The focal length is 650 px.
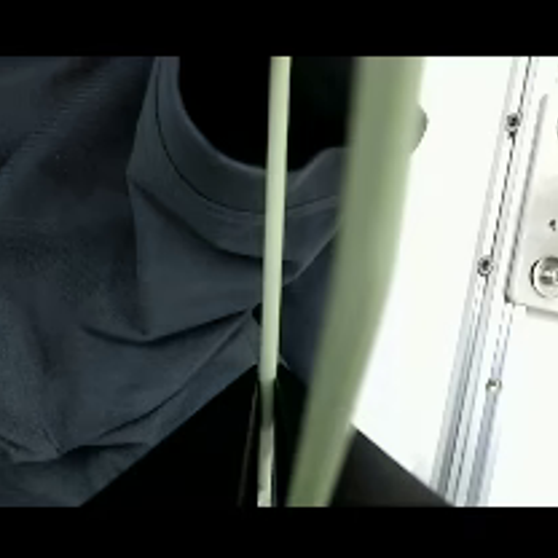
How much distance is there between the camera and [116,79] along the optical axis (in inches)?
7.95

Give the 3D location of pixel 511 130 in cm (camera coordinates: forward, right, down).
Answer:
(30.6, 10.8, -6.9)

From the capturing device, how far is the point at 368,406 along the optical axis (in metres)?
0.287

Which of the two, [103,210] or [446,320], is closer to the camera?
[103,210]

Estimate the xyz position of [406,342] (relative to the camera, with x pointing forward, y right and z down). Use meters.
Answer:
(0.293, 0.057, 0.028)

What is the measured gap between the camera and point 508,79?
30.6 cm

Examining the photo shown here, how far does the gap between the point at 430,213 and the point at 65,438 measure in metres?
0.183

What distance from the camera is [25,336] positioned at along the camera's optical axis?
0.202m

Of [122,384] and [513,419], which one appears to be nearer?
[122,384]

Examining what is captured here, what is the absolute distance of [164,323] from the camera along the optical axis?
22.3 centimetres

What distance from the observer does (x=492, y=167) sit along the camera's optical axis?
304 millimetres

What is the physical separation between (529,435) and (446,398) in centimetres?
5.2

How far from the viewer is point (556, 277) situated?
299mm

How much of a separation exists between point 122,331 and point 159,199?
0.049m

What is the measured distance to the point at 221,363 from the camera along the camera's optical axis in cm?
23.5

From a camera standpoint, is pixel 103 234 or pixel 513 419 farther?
pixel 513 419

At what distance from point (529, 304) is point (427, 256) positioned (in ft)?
0.171

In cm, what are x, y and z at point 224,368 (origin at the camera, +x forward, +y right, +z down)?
(23.6, -2.0, 3.3)

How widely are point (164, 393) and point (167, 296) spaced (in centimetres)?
3.4

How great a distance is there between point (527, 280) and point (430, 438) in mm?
84

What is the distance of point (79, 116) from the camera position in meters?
0.200
